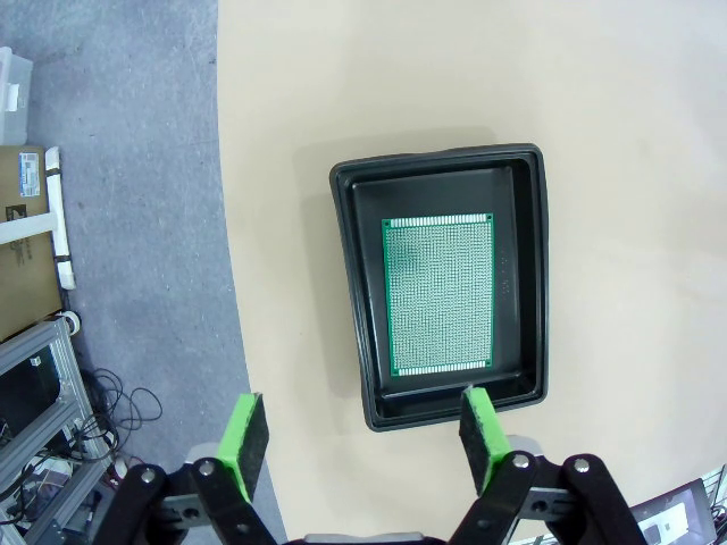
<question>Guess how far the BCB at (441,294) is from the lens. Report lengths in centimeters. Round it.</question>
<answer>29 cm.</answer>
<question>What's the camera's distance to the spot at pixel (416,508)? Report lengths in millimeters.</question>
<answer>347 mm.</answer>
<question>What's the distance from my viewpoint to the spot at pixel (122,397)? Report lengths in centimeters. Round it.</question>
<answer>127 cm.</answer>
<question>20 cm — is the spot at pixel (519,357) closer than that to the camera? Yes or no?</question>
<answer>No.</answer>
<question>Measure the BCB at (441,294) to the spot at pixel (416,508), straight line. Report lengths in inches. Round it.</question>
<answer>8 in.</answer>
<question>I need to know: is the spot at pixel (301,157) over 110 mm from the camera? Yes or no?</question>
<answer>Yes.</answer>
